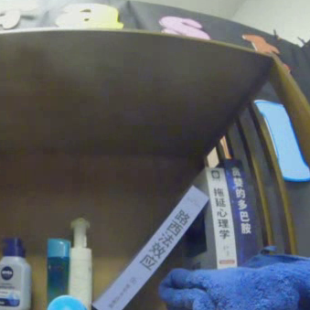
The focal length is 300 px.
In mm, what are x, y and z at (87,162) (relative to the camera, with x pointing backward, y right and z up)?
(-638, -145, -16)

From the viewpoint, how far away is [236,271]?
23.0 cm

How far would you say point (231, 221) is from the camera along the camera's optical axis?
432 mm

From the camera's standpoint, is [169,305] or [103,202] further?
[103,202]

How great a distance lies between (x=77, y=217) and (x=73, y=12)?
0.851 meters

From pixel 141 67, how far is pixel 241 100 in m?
0.185

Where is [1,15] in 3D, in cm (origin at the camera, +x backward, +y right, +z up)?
(-88.2, -48.7, 63.1)

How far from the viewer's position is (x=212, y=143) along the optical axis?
0.632 meters

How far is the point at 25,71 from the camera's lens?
39.3cm

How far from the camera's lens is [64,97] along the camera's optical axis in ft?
1.515

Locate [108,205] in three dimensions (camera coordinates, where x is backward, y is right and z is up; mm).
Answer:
(-591, -94, -116)

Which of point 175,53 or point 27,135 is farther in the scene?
point 27,135

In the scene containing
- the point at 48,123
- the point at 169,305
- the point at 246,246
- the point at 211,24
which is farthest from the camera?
the point at 211,24

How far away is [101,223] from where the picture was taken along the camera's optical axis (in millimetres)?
565

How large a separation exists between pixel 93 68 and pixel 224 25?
3.131 feet

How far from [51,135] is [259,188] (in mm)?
386

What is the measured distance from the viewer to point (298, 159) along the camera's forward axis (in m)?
0.846

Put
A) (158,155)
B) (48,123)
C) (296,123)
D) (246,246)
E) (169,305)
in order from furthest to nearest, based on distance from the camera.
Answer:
(158,155)
(48,123)
(246,246)
(296,123)
(169,305)

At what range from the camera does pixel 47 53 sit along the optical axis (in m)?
0.369

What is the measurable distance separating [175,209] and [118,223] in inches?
7.46

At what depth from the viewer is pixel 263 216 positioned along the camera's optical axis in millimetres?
417

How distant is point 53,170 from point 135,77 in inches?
11.97
